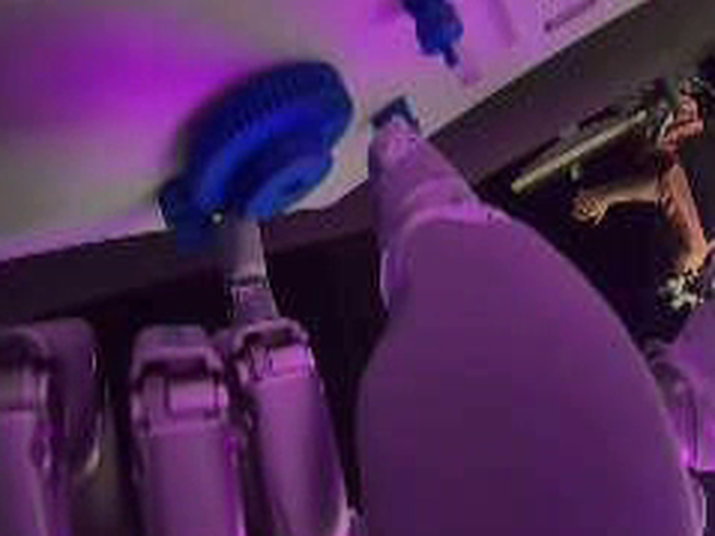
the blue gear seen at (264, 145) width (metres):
0.038
